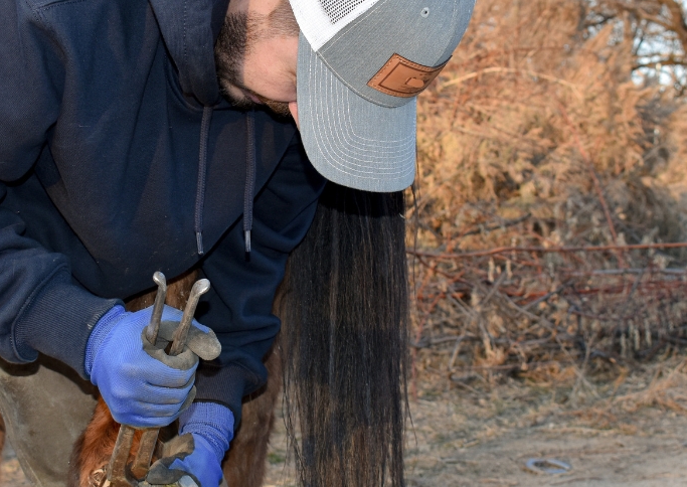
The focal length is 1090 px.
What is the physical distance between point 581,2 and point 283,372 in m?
11.3

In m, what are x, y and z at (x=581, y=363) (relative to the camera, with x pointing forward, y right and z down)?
(5.77, 1.22, 0.62)

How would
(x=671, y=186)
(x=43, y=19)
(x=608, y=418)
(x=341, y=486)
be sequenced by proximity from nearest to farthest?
(x=43, y=19) < (x=341, y=486) < (x=608, y=418) < (x=671, y=186)

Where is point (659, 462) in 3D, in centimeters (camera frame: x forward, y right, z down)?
(433, 121, 84)

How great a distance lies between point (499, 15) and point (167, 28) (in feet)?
19.3

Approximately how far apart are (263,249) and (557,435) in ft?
9.86

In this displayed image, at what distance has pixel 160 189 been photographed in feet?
5.71

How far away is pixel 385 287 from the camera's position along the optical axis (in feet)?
7.71

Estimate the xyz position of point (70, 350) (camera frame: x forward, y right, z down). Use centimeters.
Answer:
(153, -39, 15)

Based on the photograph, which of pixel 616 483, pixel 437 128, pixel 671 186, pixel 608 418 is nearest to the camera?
pixel 616 483

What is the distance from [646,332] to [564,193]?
925 millimetres

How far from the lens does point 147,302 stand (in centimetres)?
207

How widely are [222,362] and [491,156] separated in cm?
443

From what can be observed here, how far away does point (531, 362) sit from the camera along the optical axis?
5.77 meters

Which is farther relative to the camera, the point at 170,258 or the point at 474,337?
the point at 474,337

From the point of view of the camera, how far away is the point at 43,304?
154cm

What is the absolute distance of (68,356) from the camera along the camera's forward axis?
1539mm

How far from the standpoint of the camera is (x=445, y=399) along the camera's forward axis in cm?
538

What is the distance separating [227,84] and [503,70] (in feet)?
15.9

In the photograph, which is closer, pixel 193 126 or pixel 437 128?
pixel 193 126

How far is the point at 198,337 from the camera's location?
1.31m

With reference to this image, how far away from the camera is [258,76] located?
1665 millimetres

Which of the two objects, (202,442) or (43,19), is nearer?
(43,19)
